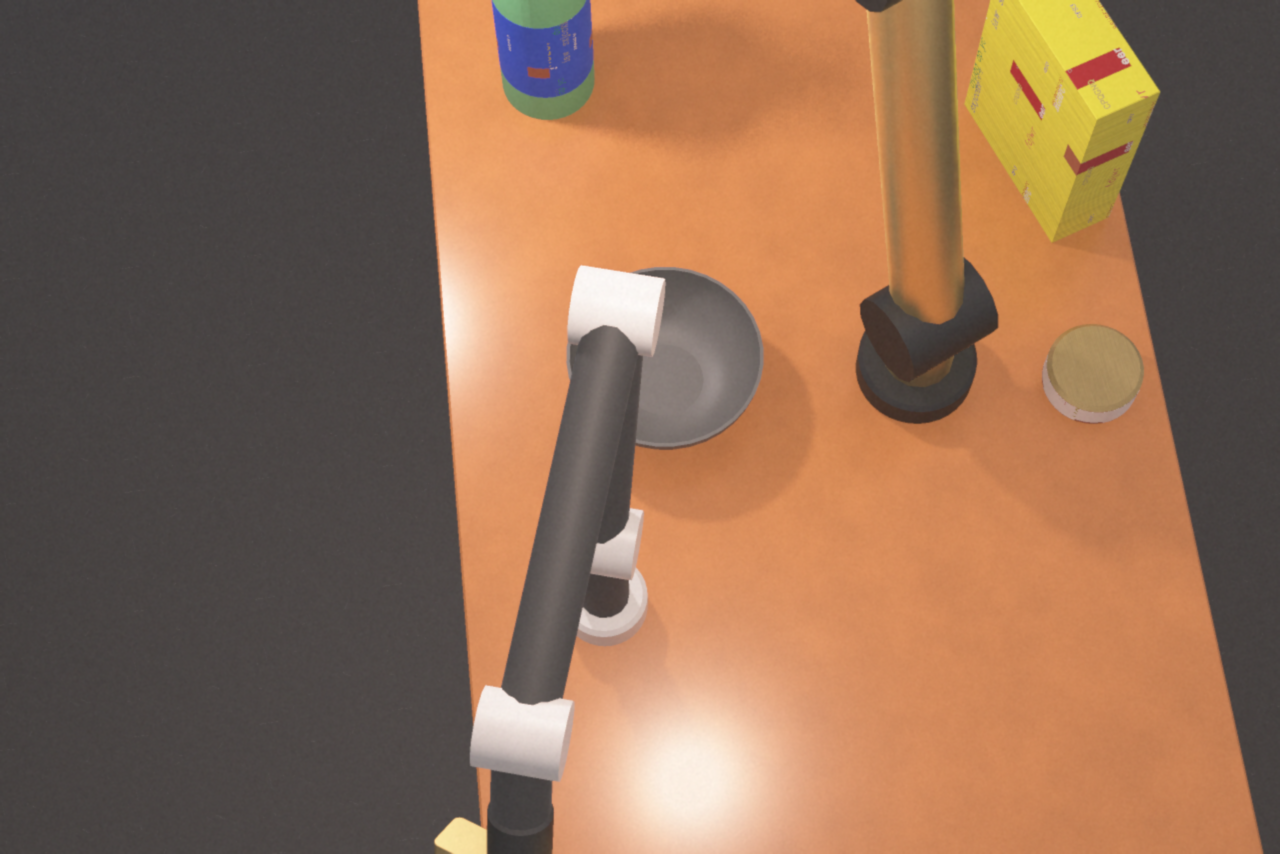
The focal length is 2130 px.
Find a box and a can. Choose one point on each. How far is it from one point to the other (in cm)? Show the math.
Box: at (1060, 106), depth ≈ 180.1 cm
Can: at (1092, 373), depth ≈ 185.9 cm
Gap in the image plane ≈ 22.8 cm
Depth gap = 185.9 - 180.1 = 5.8 cm
Distance = √(gap in the image plane² + depth gap²) = √(22.8² + 5.8²) = 23.5 cm
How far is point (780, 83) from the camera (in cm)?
201.5
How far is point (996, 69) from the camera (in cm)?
189.7
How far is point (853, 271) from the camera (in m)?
1.94
